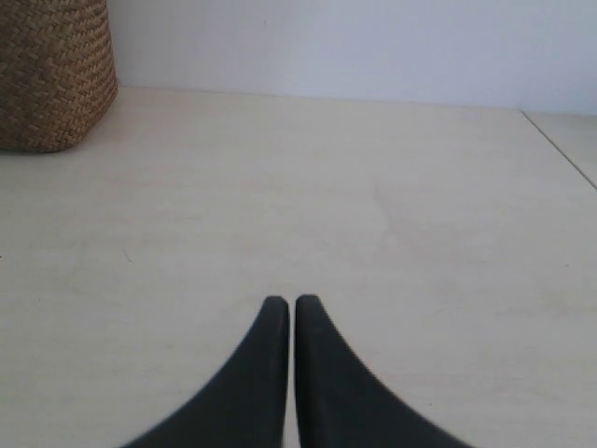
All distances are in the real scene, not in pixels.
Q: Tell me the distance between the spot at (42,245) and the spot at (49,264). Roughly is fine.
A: Somewhere around 3 cm.
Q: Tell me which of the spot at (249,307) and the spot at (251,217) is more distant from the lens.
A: The spot at (251,217) sits farther back.
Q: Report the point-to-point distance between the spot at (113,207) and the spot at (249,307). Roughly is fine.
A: Estimated: 18 cm.
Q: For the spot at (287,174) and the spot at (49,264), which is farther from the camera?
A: The spot at (287,174) lies farther out.
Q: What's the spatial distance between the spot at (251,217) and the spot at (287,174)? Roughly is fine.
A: approx 9 cm
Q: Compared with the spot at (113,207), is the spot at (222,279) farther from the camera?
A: no
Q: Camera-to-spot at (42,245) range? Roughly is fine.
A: About 38 cm.
